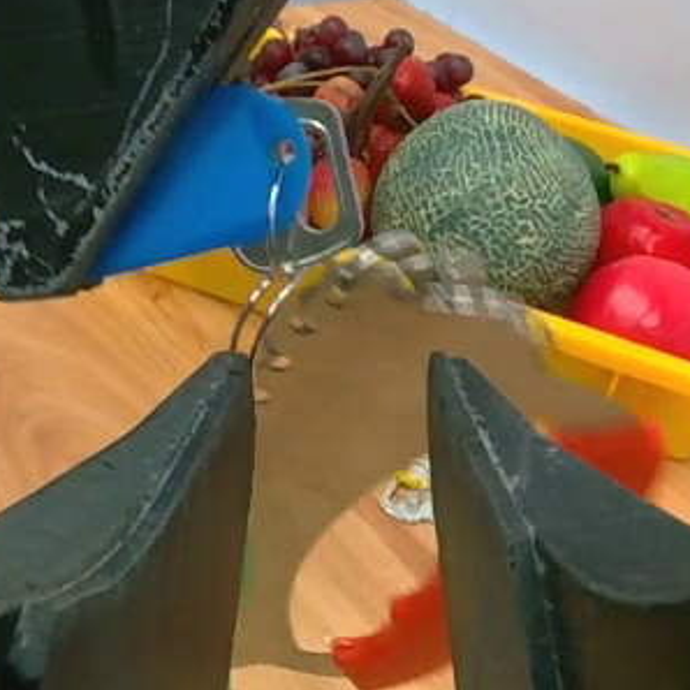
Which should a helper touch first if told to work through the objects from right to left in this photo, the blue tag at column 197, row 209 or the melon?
the melon
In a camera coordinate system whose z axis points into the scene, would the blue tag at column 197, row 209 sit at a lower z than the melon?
yes
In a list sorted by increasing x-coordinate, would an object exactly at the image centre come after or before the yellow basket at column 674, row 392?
before
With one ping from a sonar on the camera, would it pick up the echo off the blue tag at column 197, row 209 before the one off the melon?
yes
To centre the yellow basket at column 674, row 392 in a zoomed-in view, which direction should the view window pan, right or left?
right
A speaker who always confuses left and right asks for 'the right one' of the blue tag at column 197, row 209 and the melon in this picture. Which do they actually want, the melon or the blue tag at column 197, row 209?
the blue tag
